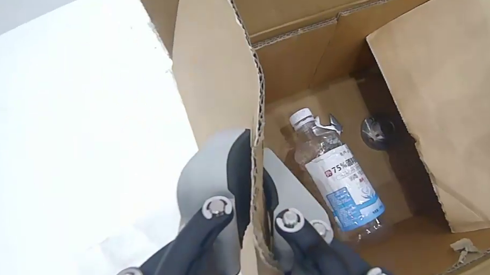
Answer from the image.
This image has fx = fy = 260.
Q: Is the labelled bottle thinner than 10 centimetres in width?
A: Yes
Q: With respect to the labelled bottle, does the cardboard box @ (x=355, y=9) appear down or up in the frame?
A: Up
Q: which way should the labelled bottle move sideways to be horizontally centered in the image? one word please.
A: Left
